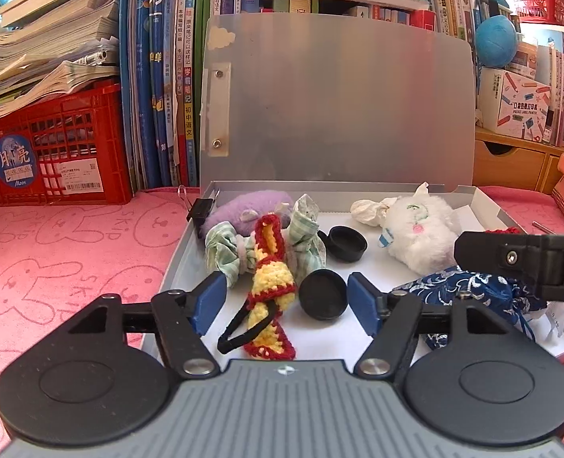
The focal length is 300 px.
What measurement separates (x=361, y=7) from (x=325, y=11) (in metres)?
0.04

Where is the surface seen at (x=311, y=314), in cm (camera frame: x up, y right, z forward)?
(-5.3, 1.8, 18.0)

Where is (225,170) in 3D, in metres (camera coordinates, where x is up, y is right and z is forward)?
(0.059, -0.057, 0.294)

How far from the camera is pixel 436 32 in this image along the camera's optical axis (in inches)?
10.06

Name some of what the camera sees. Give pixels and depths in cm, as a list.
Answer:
- red crate (49, 149): 27.0 cm
- black round lid (323, 295): 17.7 cm
- white plush (419, 233): 21.0 cm
- purple plush (248, 205): 21.4 cm
- green checked cloth (224, 249): 18.8 cm
- open grey box (184, 245): 20.2 cm

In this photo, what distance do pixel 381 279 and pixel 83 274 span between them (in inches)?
9.43

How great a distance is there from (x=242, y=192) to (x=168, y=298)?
20.0cm

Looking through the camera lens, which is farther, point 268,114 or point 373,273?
point 268,114

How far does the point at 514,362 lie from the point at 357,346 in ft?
0.40

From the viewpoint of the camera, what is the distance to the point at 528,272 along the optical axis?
0.275 ft

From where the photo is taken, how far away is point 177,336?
7.4cm

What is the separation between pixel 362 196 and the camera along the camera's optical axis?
11.48 inches

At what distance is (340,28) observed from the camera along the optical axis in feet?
0.87

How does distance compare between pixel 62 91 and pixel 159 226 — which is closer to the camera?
pixel 62 91

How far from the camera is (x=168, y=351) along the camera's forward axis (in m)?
0.07

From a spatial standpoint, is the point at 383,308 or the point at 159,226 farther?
the point at 159,226

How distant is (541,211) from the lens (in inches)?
12.68

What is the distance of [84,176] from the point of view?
0.29 metres
